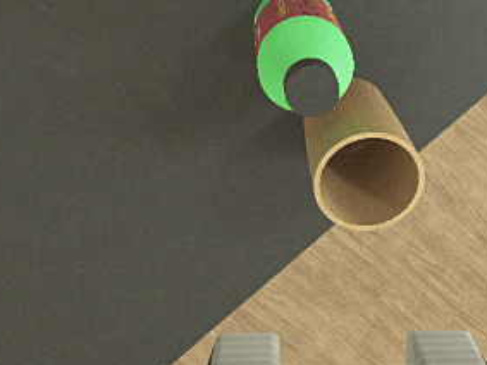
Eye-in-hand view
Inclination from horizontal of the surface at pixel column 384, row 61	0 deg
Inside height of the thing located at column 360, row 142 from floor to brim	0.096 metres
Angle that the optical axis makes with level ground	61 deg
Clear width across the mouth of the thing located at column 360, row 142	0.061 metres
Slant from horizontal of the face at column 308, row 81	0 deg
